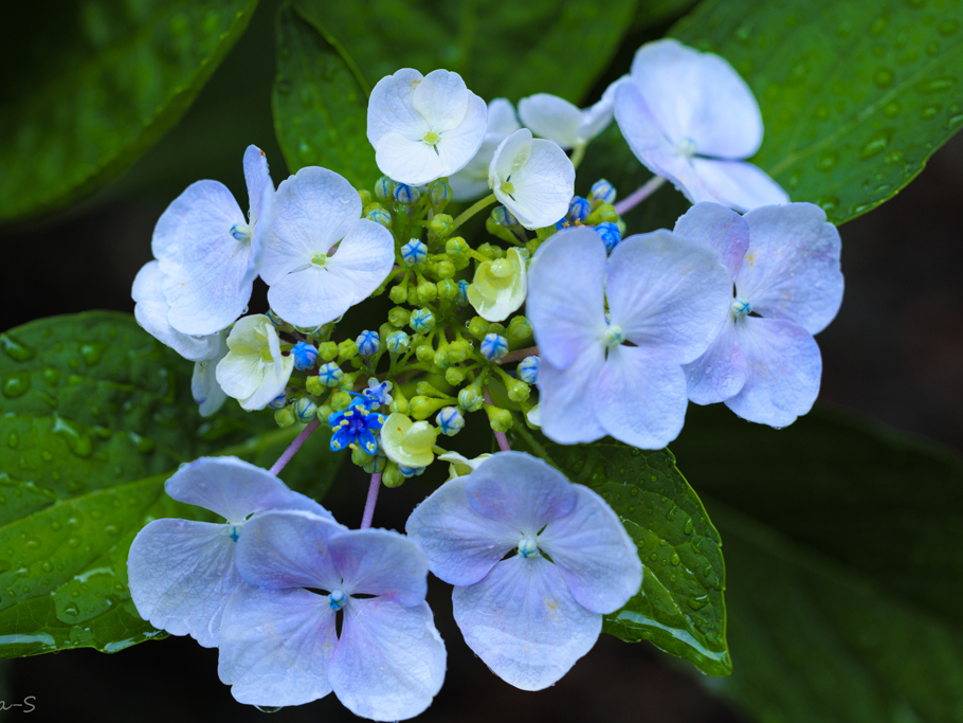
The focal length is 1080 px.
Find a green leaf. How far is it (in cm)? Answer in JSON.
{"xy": [658, 546], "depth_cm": 16.0}
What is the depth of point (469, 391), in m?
0.156
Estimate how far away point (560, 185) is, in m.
0.160
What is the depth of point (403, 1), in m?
0.213
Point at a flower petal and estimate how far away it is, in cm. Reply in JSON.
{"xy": [235, 489], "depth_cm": 15.0}
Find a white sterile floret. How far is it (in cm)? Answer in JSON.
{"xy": [541, 574], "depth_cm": 15.6}
